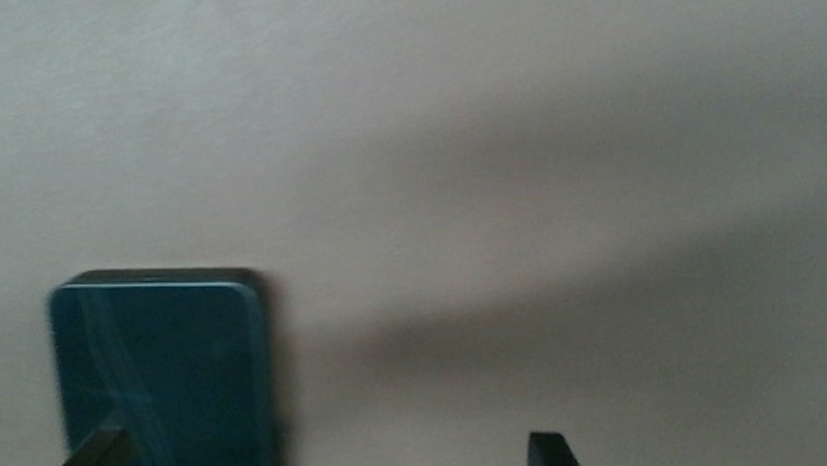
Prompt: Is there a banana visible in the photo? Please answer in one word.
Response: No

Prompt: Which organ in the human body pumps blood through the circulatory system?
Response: The heart

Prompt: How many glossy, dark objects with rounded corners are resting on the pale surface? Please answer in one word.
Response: One

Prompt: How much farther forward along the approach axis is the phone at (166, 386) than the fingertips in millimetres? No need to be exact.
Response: 66 mm

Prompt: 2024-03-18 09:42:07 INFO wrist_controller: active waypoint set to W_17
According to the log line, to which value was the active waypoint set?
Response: The active waypoint was set to W_17.

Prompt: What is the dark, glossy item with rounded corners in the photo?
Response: It is a flat, dark blue-green object with a shiny surface, resembling a phone.

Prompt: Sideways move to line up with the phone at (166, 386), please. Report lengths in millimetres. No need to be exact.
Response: Left by 61 mm

